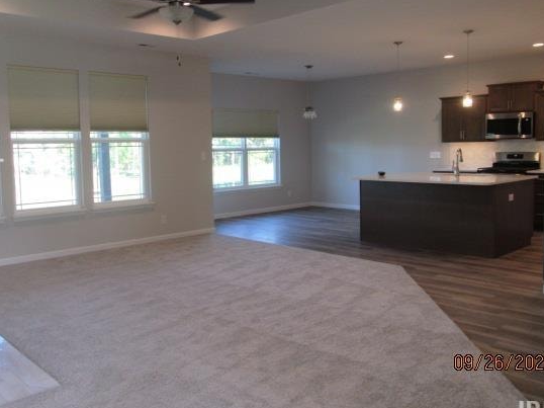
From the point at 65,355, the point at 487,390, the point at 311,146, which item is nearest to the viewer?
the point at 487,390

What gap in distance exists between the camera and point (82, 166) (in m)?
6.47

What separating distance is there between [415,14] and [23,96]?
449cm

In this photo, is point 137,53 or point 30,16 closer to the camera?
point 30,16

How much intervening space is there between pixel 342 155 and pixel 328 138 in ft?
1.71

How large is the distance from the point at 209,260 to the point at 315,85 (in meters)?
6.06

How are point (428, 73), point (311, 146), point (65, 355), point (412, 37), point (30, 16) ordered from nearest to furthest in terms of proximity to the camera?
point (65, 355) → point (30, 16) → point (412, 37) → point (428, 73) → point (311, 146)

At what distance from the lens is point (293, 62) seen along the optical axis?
8.16 metres

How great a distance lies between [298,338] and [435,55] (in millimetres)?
5731

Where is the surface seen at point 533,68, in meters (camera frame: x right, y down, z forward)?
(4.04, -2.10, 7.82)

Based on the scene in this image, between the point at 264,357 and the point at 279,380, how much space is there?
0.32 m

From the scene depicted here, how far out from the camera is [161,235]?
7376 mm

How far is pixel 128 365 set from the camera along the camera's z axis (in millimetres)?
3177

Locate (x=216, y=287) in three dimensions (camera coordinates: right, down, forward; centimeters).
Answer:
(-52, 78, 486)

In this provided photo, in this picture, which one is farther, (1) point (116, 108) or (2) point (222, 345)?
(1) point (116, 108)

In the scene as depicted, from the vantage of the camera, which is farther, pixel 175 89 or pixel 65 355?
pixel 175 89

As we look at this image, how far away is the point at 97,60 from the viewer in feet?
21.4

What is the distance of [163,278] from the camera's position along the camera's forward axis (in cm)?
519

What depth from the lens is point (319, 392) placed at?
2.80m

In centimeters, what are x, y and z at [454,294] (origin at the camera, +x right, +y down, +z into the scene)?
(161, 79, 454)

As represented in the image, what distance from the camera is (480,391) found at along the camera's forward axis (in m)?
2.78

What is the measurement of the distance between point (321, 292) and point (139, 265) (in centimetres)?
227

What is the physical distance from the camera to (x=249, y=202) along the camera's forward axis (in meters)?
9.98
